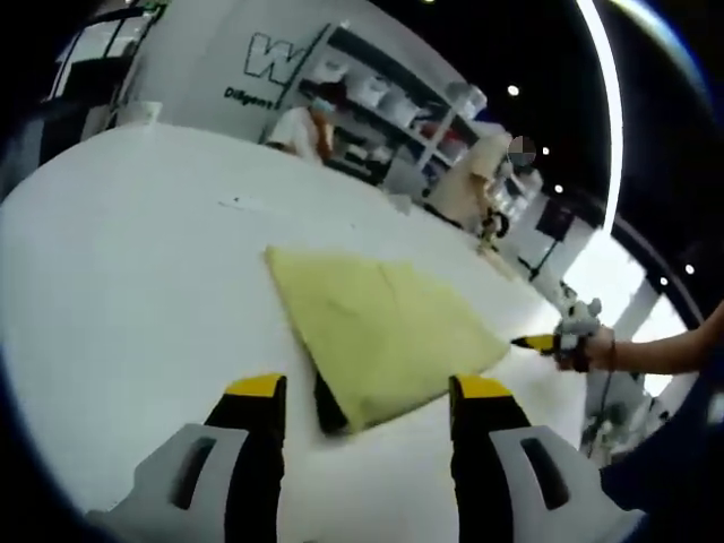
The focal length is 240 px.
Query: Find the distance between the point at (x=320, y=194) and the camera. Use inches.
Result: approx. 22 inches
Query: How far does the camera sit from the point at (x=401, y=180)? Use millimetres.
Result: approx. 2276 millimetres
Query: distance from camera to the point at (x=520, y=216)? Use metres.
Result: approx. 4.27 metres
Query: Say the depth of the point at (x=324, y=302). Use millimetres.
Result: approx. 241 millimetres
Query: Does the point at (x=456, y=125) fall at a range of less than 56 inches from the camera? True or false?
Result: false
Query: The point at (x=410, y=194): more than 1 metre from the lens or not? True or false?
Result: true
